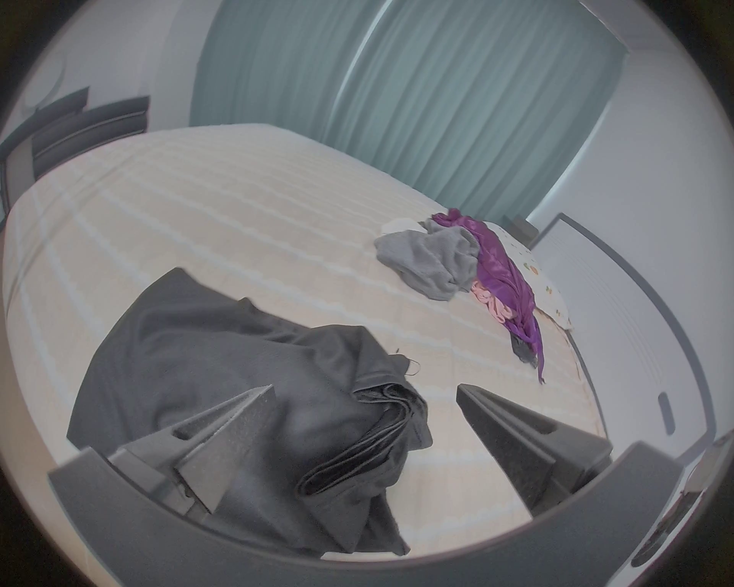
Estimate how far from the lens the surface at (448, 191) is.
Around 1323 millimetres.
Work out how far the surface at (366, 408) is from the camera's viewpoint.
Around 157 millimetres.
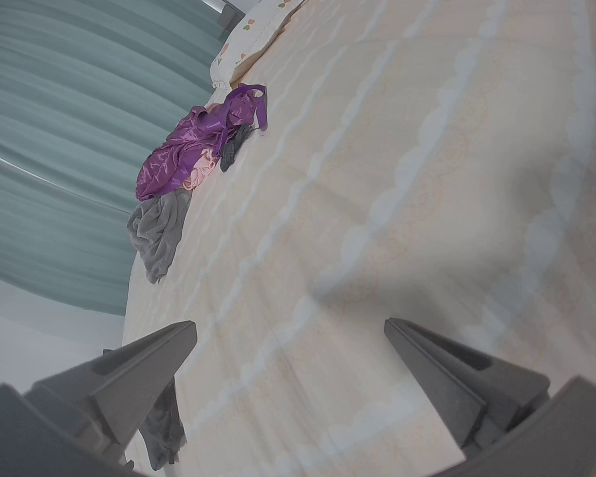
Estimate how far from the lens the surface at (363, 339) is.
Around 103 millimetres.
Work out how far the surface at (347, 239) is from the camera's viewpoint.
Around 128 millimetres.
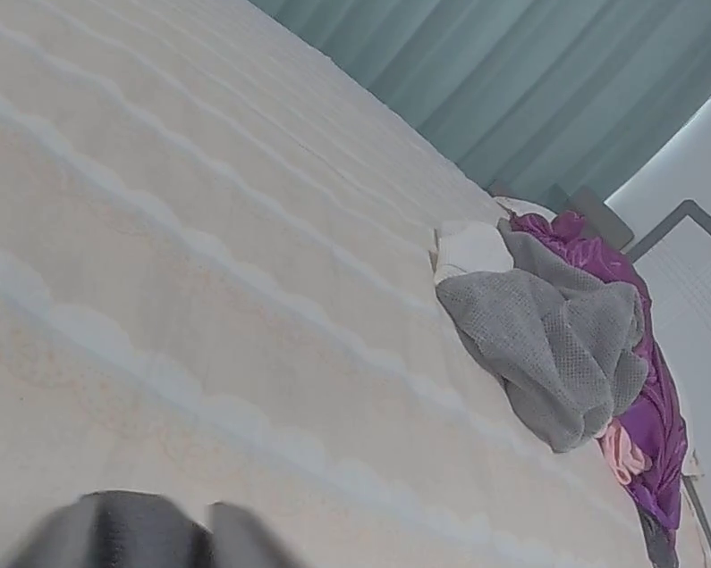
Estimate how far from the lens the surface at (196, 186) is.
Around 218 millimetres.
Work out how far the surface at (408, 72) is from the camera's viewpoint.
Around 1442 millimetres.
